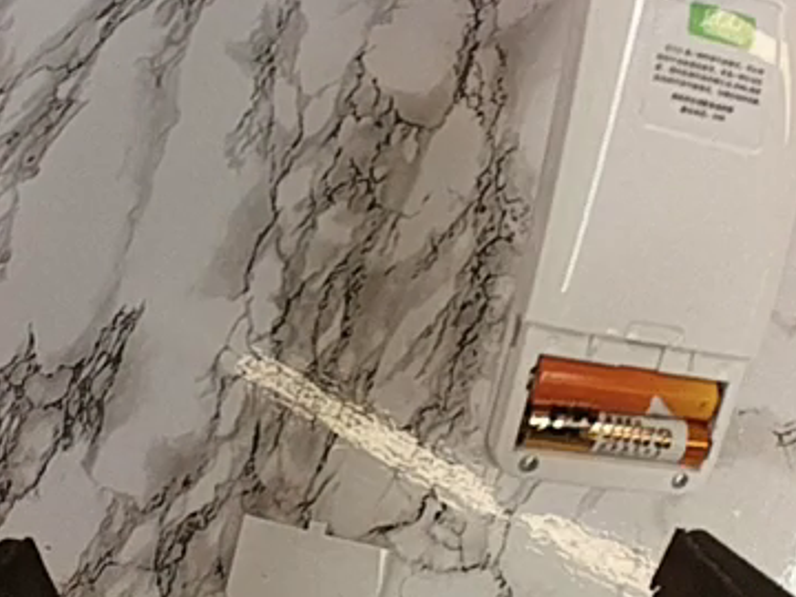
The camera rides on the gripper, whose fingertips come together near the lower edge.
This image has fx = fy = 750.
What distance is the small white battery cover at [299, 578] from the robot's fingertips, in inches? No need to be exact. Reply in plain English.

Straight-line range from the fingertips to the small white battery cover at [299, 578]: 7 inches.

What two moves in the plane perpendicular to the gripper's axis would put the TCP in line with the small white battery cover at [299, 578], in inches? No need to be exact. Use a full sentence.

The alignment correction needed for the small white battery cover at [299, 578] in the tool frame is 1 inch to the left and 5 inches down.

